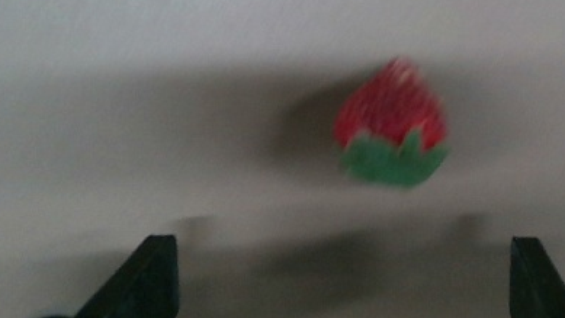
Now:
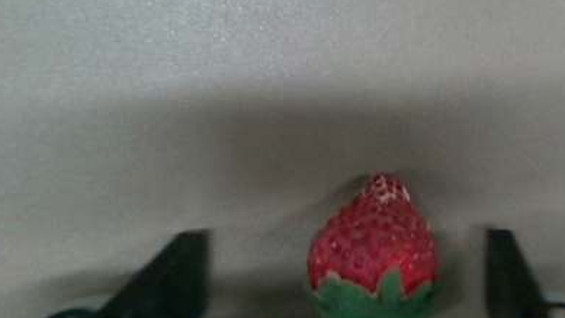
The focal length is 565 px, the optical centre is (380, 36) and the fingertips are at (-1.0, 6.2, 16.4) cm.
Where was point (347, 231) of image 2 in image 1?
[374, 98]
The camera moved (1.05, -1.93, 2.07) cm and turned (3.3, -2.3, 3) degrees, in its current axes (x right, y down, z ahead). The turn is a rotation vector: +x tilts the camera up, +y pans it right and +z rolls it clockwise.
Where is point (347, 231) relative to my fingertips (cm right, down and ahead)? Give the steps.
Match in image 1: (374, 98)
Lens distortion: small
Corrected for the turn = (374, 98) rotated by (-3.3, 2.3, -3) degrees = (401, 131)
Disparity in y = 131 − 231 = -100 px
Pixels from centre = 131 − 36 = 95 px
Depth = (focal length × move down − pixels from centre × move ahead) / disparity = (565 × (-1.93) − 95 × 2.07) / (-100) = (-1090.45 − 196.65) / (-100) = -1287.1 / (-100) = 12.9 cm
Right of the camera = (x − centre x) × depth / focal length = (347 − 380) × 12.9 / 565 = -0.8 cm
Down from the camera = (y − centre y) × depth / focal length = (231 − 36) × 12.9 / 565 = 4.5 cm
From the fingertips = (right, down, depth) − fingertips = (-0.8, 4.5, 12.9) − (-1.0, 6.2, 16.4) = (0.2, -1.7, -3.5) cm
If I closed now, would that point be between the fingertips? no
